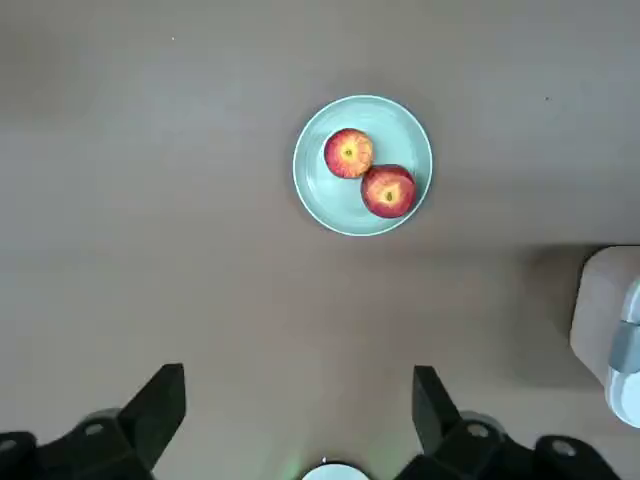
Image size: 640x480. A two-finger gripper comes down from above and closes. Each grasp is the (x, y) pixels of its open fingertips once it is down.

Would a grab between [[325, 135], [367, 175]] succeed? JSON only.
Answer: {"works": true}

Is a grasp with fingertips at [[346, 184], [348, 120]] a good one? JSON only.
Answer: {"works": true}

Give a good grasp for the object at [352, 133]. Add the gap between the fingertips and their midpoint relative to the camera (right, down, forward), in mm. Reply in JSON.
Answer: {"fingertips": [[335, 182], [361, 123]], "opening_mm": 88, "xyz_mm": [37, -128, 540]}

